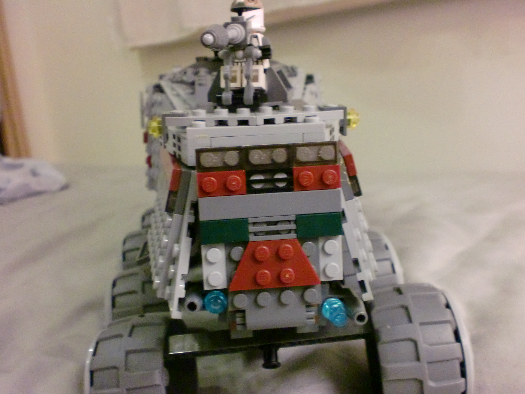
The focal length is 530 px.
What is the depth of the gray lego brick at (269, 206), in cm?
17.9
